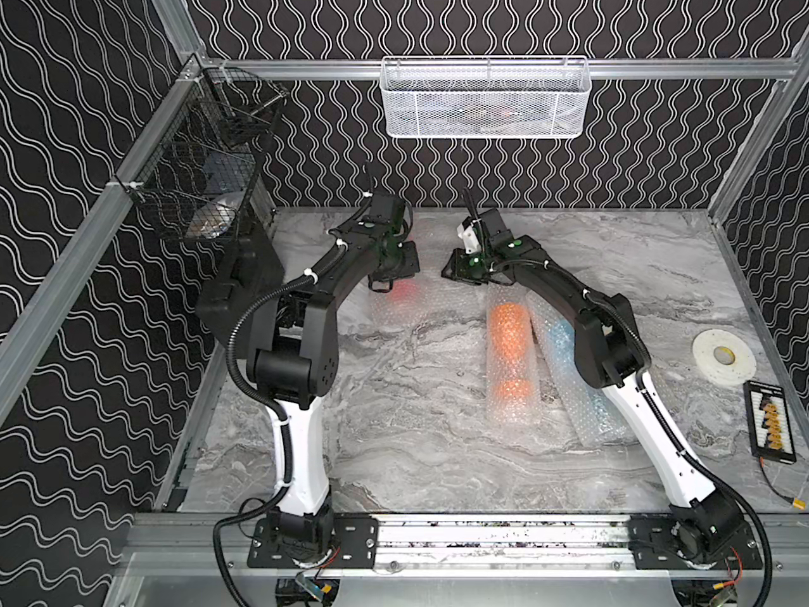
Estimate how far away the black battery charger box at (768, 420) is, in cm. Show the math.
Actual span ≈ 13.8 cm
Edge pixels: (763, 382), (774, 458)
Span in the image = √((774 - 763)² + (458 - 382)²) = 77 px
Focal length ≈ 470 px
Distance from the camera = focal length · actual span / span in the image = 470 · 13.8 / 77 = 84.2 cm
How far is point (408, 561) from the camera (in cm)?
74.9
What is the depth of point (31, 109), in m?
0.589
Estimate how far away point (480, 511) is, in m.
0.795
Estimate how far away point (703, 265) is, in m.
1.133
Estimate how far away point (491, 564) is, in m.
0.751
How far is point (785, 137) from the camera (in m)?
1.011
